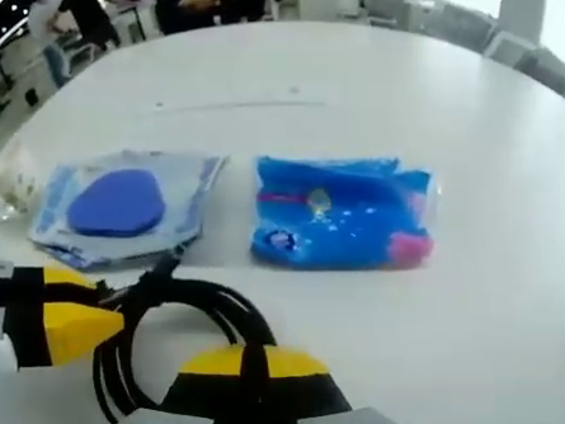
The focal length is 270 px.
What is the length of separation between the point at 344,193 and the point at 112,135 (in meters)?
0.318

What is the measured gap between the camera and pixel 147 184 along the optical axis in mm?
221

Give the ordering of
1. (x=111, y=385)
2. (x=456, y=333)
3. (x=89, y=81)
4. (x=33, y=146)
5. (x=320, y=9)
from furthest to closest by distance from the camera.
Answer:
(x=320, y=9), (x=89, y=81), (x=33, y=146), (x=456, y=333), (x=111, y=385)

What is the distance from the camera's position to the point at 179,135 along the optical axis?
11.42 inches

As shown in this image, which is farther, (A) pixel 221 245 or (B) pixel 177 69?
(B) pixel 177 69

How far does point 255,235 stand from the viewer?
0.584ft

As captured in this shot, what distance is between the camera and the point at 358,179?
7.35 inches

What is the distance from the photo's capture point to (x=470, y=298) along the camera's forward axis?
158 mm

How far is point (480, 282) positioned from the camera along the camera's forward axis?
165 millimetres

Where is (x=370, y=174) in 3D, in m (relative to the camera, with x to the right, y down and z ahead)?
(0.064, -0.028, 0.188)

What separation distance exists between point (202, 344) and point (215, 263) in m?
0.059

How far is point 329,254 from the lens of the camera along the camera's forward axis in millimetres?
176

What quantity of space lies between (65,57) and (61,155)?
267.3 cm

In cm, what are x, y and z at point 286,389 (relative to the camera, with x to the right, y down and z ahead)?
(0.2, 5.3, 6.9)

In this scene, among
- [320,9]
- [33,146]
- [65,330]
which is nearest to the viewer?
[65,330]

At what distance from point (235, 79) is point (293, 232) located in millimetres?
309

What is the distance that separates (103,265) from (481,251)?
31.7cm

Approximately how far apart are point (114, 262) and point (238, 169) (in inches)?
5.40

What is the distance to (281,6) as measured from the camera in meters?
2.245

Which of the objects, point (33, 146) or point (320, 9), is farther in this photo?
point (320, 9)

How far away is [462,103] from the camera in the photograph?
1.148ft

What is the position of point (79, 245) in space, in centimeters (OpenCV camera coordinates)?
(-17.9, 2.7, 18.8)
